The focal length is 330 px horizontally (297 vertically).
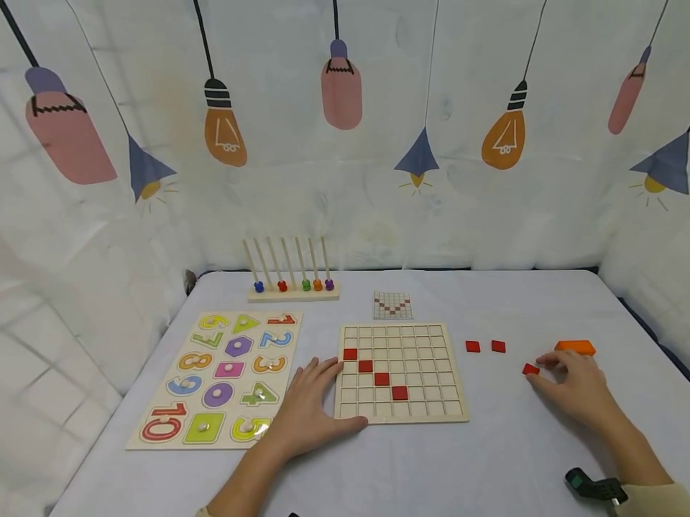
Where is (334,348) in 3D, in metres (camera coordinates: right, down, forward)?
(-0.019, 0.198, 0.663)

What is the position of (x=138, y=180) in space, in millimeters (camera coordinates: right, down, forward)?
(-374, -159, 644)

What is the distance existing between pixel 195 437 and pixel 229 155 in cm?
55.8

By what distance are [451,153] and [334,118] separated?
0.255 metres

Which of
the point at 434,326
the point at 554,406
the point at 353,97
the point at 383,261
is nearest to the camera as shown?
the point at 554,406

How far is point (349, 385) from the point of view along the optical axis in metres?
0.595

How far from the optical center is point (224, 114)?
2.092 ft

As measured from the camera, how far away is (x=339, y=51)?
0.568 meters

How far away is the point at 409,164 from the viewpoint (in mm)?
679

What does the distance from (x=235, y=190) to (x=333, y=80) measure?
319 millimetres

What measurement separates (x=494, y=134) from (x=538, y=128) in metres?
0.092

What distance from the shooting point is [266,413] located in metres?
0.566

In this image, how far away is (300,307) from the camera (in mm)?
762

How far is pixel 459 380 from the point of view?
59.0 centimetres

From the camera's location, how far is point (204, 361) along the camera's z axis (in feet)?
2.146

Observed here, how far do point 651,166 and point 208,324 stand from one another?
3.302ft

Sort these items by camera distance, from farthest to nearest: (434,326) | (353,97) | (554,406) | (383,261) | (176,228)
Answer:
(383,261) > (176,228) > (434,326) > (353,97) > (554,406)

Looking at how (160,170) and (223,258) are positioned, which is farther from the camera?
(223,258)

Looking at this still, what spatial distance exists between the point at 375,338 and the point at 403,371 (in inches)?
3.83

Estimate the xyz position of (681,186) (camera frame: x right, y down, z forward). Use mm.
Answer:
(650, -155, 590)

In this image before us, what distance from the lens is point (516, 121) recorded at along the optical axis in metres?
0.605

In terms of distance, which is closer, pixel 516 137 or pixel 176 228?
pixel 516 137

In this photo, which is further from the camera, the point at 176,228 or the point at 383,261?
the point at 383,261
